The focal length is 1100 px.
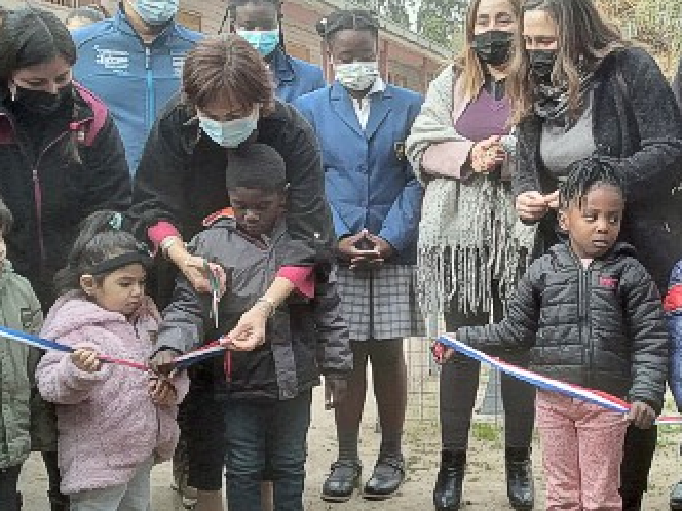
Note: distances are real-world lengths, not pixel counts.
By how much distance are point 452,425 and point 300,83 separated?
1.64m

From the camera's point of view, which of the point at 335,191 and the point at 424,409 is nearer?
the point at 335,191

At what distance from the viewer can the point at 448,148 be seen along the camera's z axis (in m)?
4.13

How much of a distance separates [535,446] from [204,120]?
2.68m

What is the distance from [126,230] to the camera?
12.0ft

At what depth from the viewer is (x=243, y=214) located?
139 inches

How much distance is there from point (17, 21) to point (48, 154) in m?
0.42

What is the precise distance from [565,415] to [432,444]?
7.13ft

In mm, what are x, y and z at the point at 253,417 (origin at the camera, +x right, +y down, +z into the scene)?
(-271, 512, 3512)

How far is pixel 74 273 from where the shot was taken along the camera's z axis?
3453mm

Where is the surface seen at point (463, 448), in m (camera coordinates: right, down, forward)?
(0.48, 0.76, 4.28)

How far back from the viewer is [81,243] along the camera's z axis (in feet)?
11.4

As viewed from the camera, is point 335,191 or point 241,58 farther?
point 335,191

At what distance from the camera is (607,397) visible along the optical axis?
10.00 feet

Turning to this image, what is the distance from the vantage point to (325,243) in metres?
3.60

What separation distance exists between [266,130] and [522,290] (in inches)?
38.6

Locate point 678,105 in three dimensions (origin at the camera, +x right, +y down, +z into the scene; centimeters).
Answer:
(116, -52, 367)

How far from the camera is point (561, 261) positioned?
3.29m

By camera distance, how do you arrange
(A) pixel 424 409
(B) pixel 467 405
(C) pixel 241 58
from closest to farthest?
(C) pixel 241 58 < (B) pixel 467 405 < (A) pixel 424 409

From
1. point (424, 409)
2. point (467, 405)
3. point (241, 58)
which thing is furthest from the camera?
point (424, 409)

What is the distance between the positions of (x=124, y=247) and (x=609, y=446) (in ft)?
5.14

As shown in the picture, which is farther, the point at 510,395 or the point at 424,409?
the point at 424,409

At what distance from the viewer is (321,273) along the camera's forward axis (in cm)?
365
